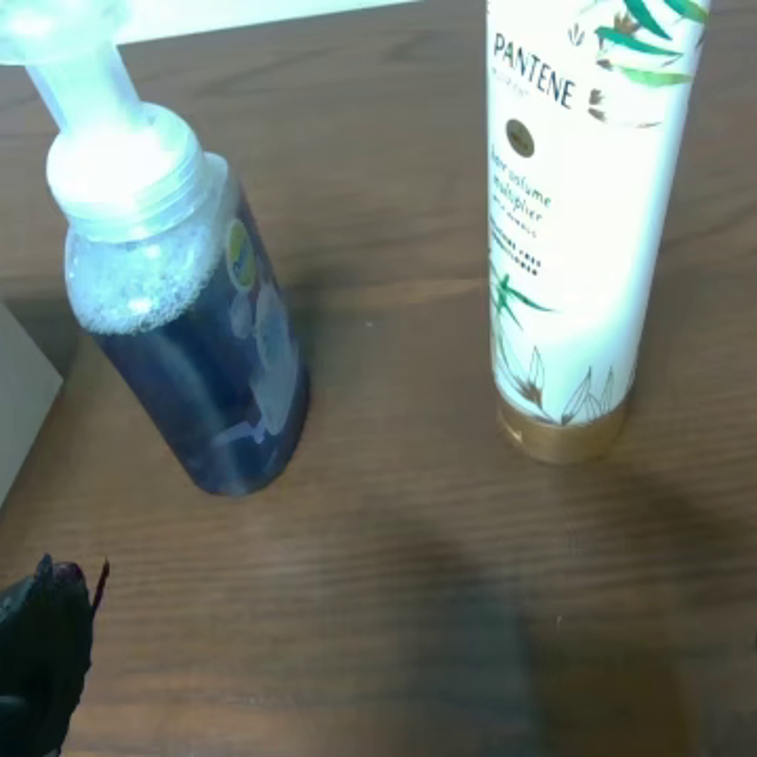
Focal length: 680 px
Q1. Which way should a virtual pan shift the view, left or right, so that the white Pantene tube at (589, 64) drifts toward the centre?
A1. right

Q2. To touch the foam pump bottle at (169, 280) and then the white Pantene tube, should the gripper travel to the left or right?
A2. right

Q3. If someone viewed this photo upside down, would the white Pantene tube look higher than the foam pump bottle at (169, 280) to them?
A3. no

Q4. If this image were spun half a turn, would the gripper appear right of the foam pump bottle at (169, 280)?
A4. no

